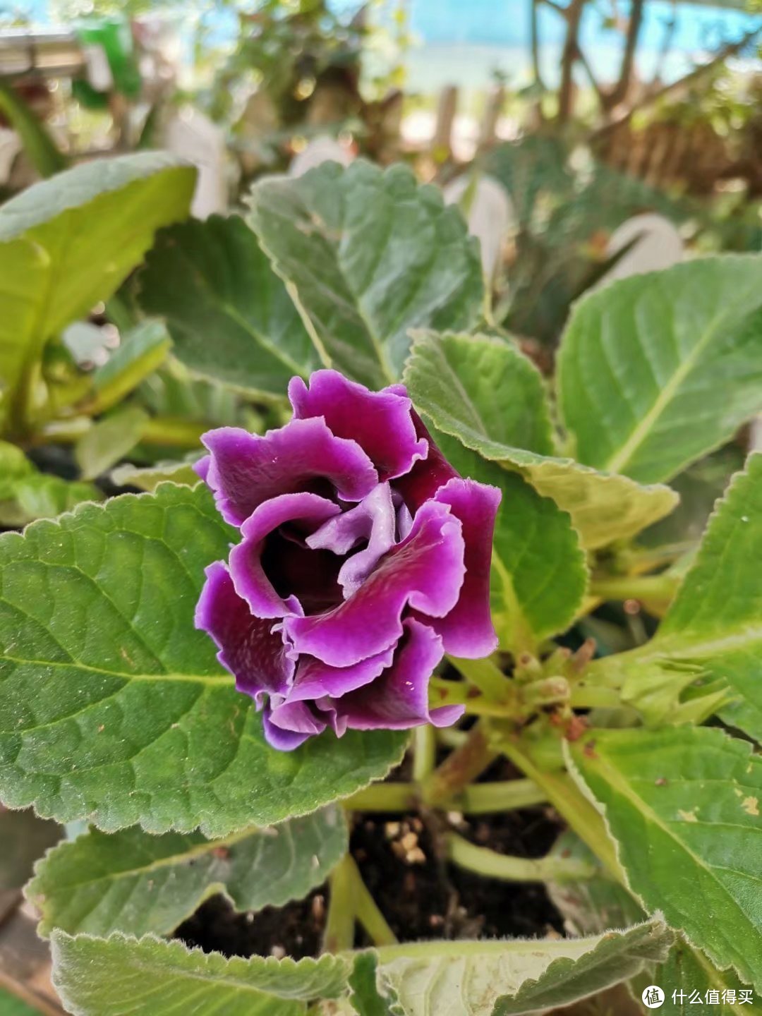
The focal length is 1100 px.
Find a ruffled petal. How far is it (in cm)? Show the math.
Position in the image: (389, 595)
Opposite edges: (293, 655), (461, 533)
Apparent size = √((461 - 293)² + (655 - 533)²) = 208 px
Actual size ≈ 3.7 cm
Depth = focal length × actual size / apparent size = 1100 × 3.7 / 208 = 19.6 cm
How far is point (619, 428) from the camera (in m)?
0.312
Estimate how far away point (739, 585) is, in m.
0.258
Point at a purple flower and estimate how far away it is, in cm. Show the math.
Position in the image: (346, 562)
Opposite edges: (336, 373), (351, 727)
Apparent size = √((351 - 336)² + (727 - 373)²) = 354 px
Actual size ≈ 6.7 cm
Depth = focal length × actual size / apparent size = 1100 × 6.7 / 354 = 20.8 cm
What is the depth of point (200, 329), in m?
0.332
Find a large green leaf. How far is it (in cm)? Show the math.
Position in the image: (180, 875)
Opposite edges: (27, 896), (344, 847)
Apparent size = √((344 - 27)² + (896 - 847)²) = 321 px
Actual size ≈ 8.0 cm
Depth = focal length × actual size / apparent size = 1100 × 8.0 / 321 = 27.4 cm
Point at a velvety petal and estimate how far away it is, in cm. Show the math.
Position in the image: (281, 466)
Opposite edges: (197, 470), (370, 461)
Apparent size = √((370 - 197)² + (470 - 461)²) = 173 px
Actual size ≈ 3.3 cm
Depth = focal length × actual size / apparent size = 1100 × 3.3 / 173 = 21.0 cm
